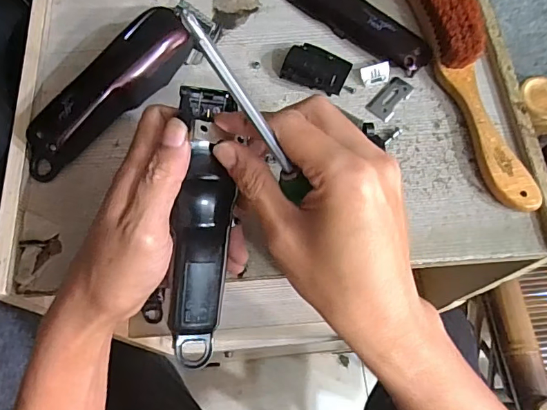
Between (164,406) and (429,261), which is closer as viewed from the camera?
(429,261)

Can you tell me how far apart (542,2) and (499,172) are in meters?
0.36

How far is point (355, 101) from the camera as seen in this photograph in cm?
37.3

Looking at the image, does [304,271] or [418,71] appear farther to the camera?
[418,71]

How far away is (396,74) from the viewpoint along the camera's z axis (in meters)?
0.38

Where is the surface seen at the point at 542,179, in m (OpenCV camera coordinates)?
(0.195, -0.019, 0.339)

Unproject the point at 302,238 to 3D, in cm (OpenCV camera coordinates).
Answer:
(1.5, 1.7, 24.1)

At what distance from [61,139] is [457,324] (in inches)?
25.57

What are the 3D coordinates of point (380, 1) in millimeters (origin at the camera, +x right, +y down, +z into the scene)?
(95, -180, 408)

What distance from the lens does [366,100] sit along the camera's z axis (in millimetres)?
374

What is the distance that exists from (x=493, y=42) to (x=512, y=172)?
0.396ft

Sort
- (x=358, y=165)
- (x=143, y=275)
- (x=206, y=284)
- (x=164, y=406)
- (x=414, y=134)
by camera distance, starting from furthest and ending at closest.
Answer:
(x=164, y=406)
(x=414, y=134)
(x=206, y=284)
(x=143, y=275)
(x=358, y=165)

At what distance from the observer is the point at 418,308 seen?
0.26 metres

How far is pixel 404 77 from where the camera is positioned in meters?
0.38

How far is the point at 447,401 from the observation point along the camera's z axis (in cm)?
25.5

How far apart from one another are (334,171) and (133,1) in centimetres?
29.5

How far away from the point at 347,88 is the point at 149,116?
0.552ft

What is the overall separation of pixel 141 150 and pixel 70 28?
0.20 metres

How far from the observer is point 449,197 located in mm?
344

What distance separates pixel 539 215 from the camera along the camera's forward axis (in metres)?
0.33

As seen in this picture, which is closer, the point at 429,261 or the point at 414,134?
the point at 429,261

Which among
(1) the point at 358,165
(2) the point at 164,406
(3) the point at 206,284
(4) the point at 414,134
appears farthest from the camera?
(2) the point at 164,406

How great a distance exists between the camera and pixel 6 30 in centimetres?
39.6
